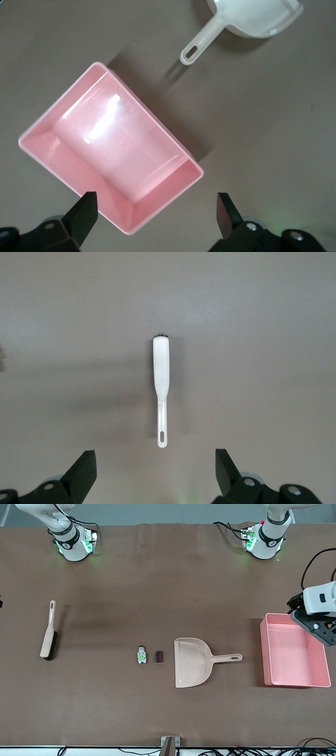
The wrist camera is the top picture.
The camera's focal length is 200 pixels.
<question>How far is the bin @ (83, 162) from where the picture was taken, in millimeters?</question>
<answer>around 528mm</answer>
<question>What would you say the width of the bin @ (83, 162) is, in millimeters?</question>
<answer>around 322mm</answer>
